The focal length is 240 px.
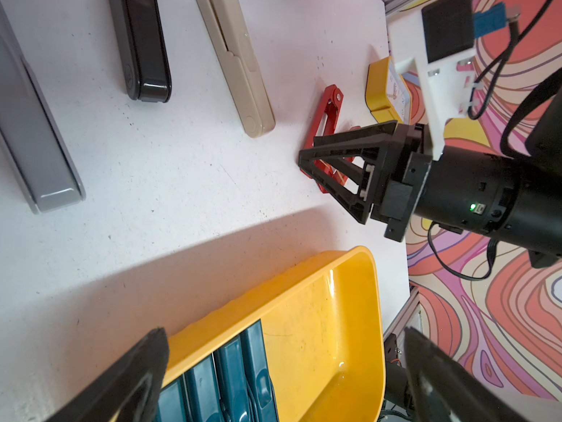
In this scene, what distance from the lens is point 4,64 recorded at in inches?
5.01

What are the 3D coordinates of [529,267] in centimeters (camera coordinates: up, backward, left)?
(-11.6, -53.2, -54.4)

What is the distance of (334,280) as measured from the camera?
1.274ft

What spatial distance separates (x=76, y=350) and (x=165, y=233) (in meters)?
0.094

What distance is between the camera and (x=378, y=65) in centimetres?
48.7

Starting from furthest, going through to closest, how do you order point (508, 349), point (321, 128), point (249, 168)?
point (508, 349) → point (321, 128) → point (249, 168)

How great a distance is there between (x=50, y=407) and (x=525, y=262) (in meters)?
0.783

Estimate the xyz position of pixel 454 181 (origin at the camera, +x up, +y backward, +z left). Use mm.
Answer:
(21, -178, -127)

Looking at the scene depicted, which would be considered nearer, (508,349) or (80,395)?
(80,395)

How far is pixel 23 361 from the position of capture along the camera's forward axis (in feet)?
0.510

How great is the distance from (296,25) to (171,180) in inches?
11.01

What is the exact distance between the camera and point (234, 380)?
22.2 centimetres

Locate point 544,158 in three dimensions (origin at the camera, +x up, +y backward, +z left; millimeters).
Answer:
(32, -154, -169)

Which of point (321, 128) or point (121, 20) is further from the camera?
point (321, 128)

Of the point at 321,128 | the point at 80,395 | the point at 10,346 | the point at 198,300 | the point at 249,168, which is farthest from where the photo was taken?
the point at 321,128

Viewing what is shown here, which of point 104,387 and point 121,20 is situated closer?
point 104,387

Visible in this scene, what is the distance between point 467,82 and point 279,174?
201 mm

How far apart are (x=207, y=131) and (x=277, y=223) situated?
133 millimetres

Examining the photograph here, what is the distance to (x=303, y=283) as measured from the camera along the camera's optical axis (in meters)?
0.239

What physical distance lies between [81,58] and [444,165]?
10.89 inches

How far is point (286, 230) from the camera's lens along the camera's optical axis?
1.060 ft

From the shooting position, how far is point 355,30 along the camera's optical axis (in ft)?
1.520

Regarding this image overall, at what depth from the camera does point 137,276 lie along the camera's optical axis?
200 millimetres
